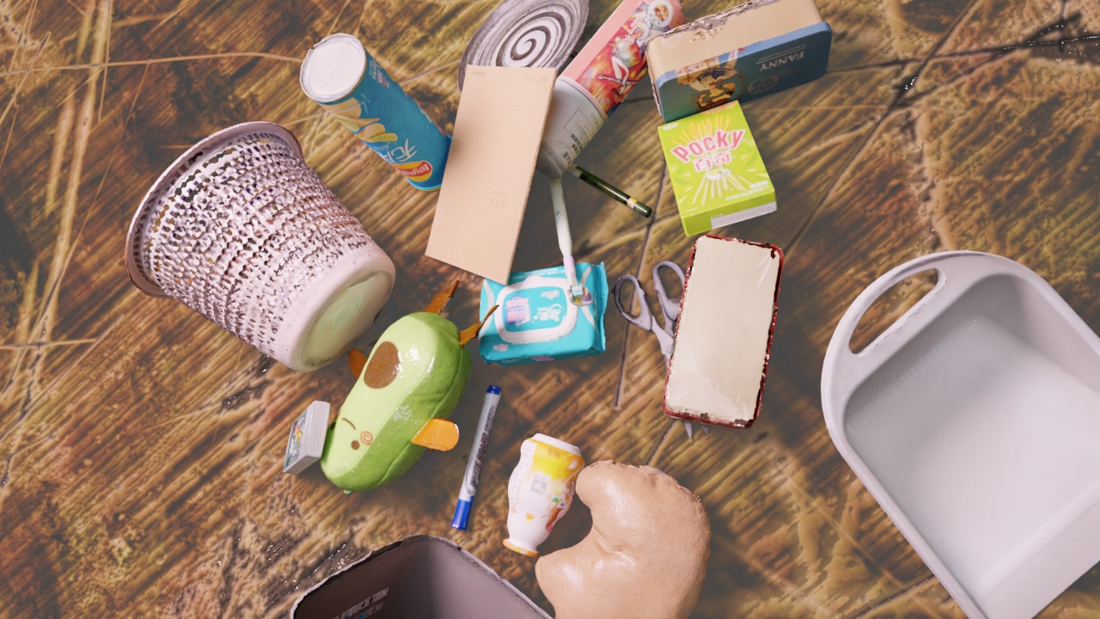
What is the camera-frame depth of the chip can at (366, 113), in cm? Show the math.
Edges: (307, 52), (444, 168)
Physical span parallel to the image plane ≈ 18.5 cm
Apparent span = √((444 − 307)² + (168 − 52)²) = 180 px
Focal length ≈ 790 px
Depth = focal length × physical span ÷ apparent span = 790 × 18.5 ÷ 180 = 81.2 cm
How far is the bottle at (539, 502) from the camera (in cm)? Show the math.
Edges: (557, 439), (518, 553)
Physical span parallel to the image plane ≈ 11.3 cm
Apparent span = √((557 − 518)² + (553 − 439)²) = 120 px
Depth = focal length × physical span ÷ apparent span = 790 × 11.3 ÷ 120 = 74.4 cm
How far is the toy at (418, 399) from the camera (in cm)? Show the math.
Edges: (445, 288), (388, 483)
Physical span parallel to the image plane ≈ 20.1 cm
Apparent span = √((445 − 388)² + (483 − 288)²) = 203 px
Depth = focal length × physical span ÷ apparent span = 790 × 20.1 ÷ 203 = 78.2 cm
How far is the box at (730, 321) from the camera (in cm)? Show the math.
Edges: (740, 238), (708, 424)
Physical span parallel to the image plane ≈ 17.1 cm
Apparent span = √((740 − 708)² + (424 − 238)²) = 189 px
Depth = focal length × physical span ÷ apparent span = 790 × 17.1 ÷ 189 = 71.5 cm
